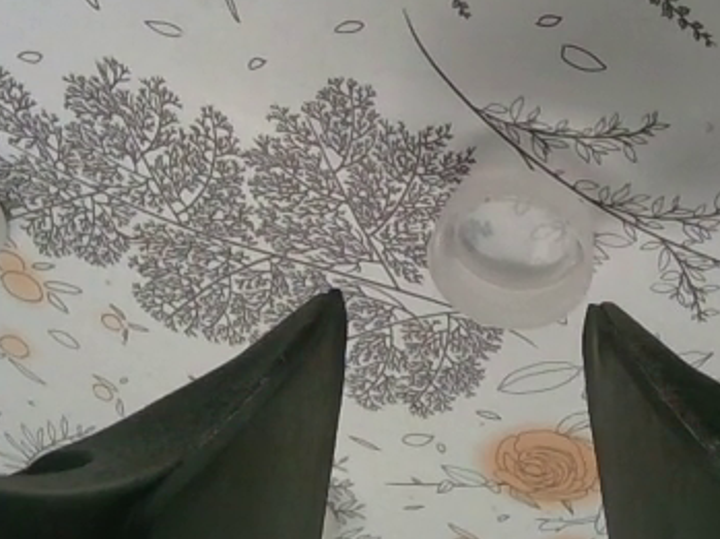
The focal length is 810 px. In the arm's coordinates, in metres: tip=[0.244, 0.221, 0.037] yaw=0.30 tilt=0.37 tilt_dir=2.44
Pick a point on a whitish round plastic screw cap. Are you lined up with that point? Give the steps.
Whitish round plastic screw cap: pixel (512, 242)
Spot straight below the gripper: (490, 235)
Error right in the picture ≈ 0.005 m
Error up in the picture ≈ -0.001 m
Picture right, in the arm's axes = (cos(yaw), sin(yaw)) = (cos(0.30), sin(0.30)) = (0.955, 0.296)
Picture up, in the arm's axes = (-sin(yaw), cos(yaw)) = (-0.296, 0.955)
Move = error right * picture right + error up * picture up = 0.005 * (0.955, 0.296) + (-0.001) * (-0.296, 0.955) = (0.005, 0.001) m
New position = tip + move = (0.244, 0.221) + (0.005, 0.001) = (0.249, 0.222) m
Length of the move = sqrt(0.005^2 + 0.001^2) = 0.005 m
Lined up (within 0.02 m)? 0.005 < 0.02, so yes
